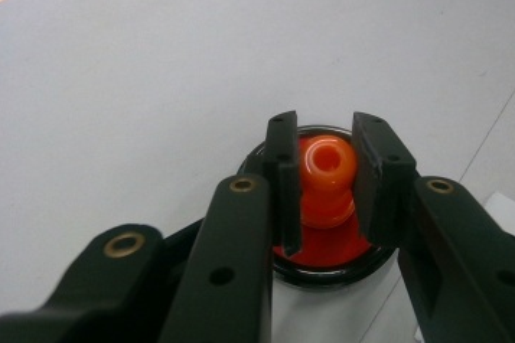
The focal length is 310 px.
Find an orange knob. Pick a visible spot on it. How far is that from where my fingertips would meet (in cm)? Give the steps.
Where the fingertips would meet: at (316, 156), depth ≈ 10.8 cm
Orange knob: at (326, 152), depth ≈ 10.0 cm
Forward = object depth - fingertip depth = 10.0 - 10.8 = -0.8 cm
Right of the fingertips ≈ 0.3 cm
Down from the fingertips ≈ -0.1 cm
Straight-line distance = sqrt(forward^2 + right^2 + down^2) = sqrt((-0.8)^2 + 0.3^2 + (-0.1)^2) = 0.9 cm
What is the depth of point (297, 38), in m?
0.185
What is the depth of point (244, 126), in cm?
15.4
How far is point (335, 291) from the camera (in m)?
0.116
